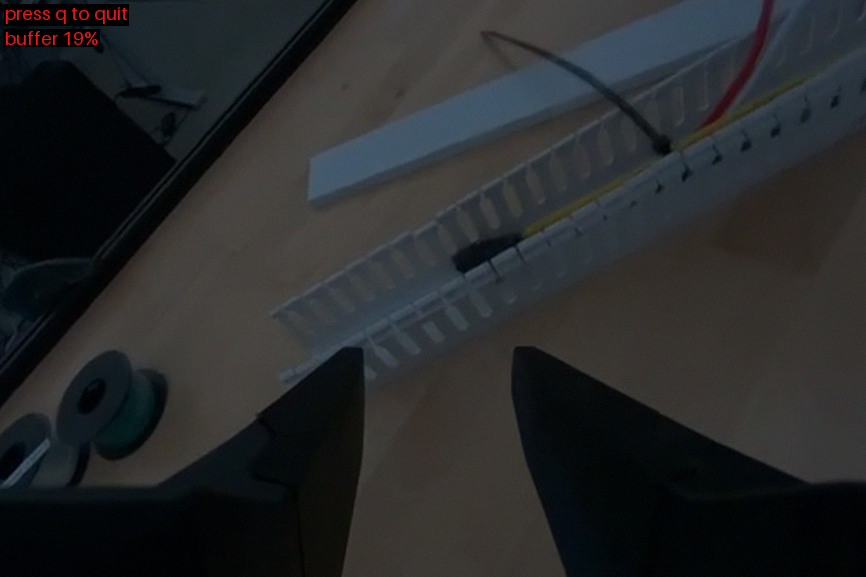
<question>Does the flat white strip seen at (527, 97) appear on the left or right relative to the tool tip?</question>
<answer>Right</answer>
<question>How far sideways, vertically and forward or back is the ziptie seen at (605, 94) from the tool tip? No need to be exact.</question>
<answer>5 inches to the right, then 2 inches up, then 11 inches forward</answer>
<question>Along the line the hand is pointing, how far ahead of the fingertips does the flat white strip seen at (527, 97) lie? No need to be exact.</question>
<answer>12 inches</answer>
